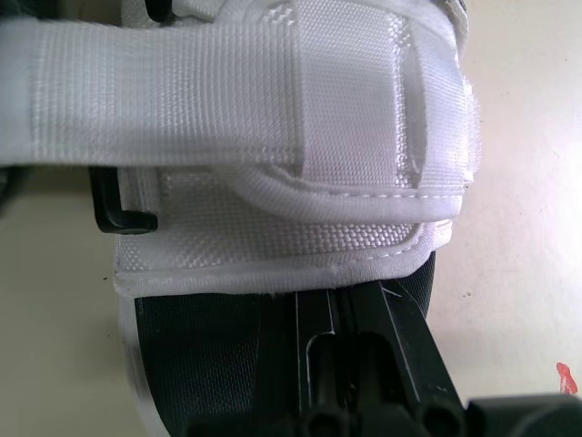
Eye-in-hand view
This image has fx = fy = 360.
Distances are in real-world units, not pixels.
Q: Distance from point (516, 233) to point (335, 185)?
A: 11.0cm.
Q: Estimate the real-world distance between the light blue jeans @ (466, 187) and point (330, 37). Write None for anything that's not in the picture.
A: None
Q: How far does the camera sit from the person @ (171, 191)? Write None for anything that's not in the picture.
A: None
